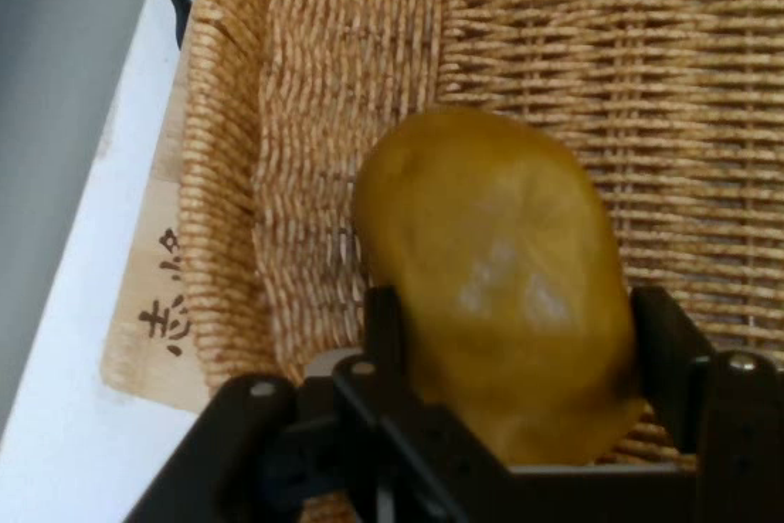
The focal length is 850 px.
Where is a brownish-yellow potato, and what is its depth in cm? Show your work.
Position in the image: (479, 214)
Endpoints: (406, 319), (617, 252)
Apparent span = √((617 − 406)² + (319 − 252)²) = 221 px
Real span ≈ 4.6 cm
Distance = focal length × real span / apparent span = 850 × 4.6 / 221 = 17.7 cm
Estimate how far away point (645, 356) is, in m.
0.171
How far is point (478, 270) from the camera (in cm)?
16.9
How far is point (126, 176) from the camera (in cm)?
29.9
